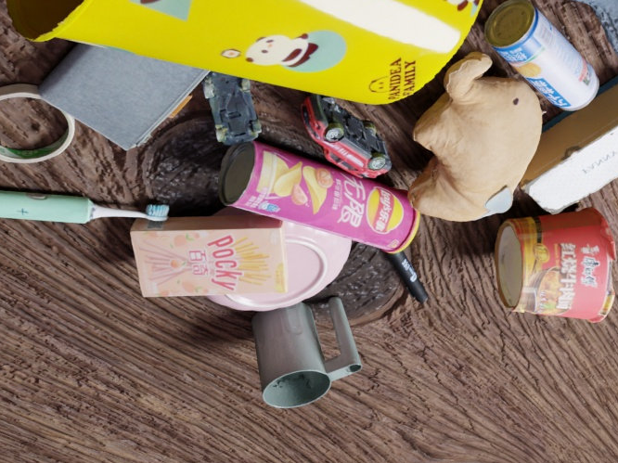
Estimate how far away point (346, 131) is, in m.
0.811
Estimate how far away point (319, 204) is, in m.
0.840
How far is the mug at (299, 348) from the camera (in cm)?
104.0
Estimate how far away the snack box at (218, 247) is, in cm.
89.0
